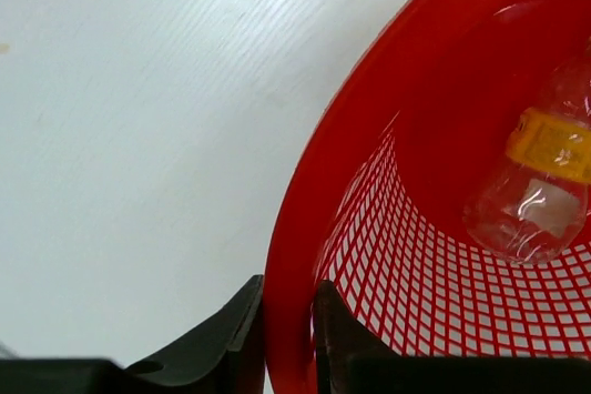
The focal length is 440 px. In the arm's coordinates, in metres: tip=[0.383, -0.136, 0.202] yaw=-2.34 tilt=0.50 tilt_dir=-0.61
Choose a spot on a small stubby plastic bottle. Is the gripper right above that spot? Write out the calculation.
Small stubby plastic bottle: at (527, 212)
Spot straight below the gripper: (292, 287)
Offset right in the picture ≈ 0.115 m
Offset up in the picture ≈ -0.005 m, ignoring height (the point only appears above the landing spot because of the viewpoint)
Picture right, in the arm's axes = (cos(yaw), sin(yaw)) = (cos(-2.34), sin(-2.34)) = (-0.696, -0.718)
Picture up, in the arm's axes = (-sin(yaw), cos(yaw)) = (0.718, -0.696)
Move = offset right × picture right + offset up × picture up = 0.115 × (-0.696, -0.718) + (-0.005) × (0.718, -0.696) = (-0.084, -0.079) m
Target = tip + move = (0.383, -0.136) + (-0.084, -0.079) = (0.299, -0.215) m
Distance to move = √((-0.084)² + (-0.079)²) = 0.115 m
Lined up (within 0.02 m)? 0.115 ≥ 0.02, so no
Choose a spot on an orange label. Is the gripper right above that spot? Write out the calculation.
Orange label: at (549, 144)
Spot straight below the gripper: (292, 287)
Offset right in the picture ≈ 0.121 m
Offset up in the picture ≈ 0.031 m
Picture right, in the arm's axes = (cos(yaw), sin(yaw)) = (cos(-2.34), sin(-2.34)) = (-0.696, -0.718)
Picture up, in the arm's axes = (-sin(yaw), cos(yaw)) = (0.718, -0.696)
Move = offset right × picture right + offset up × picture up = 0.121 × (-0.696, -0.718) + 0.031 × (0.718, -0.696) = (-0.062, -0.108) m
Target = tip + move = (0.383, -0.136) + (-0.062, -0.108) = (0.321, -0.244) m
Distance to move = √((-0.062)² + (-0.108)²) = 0.125 m
Lined up (within 0.02 m)? 0.125 ≥ 0.02, so no
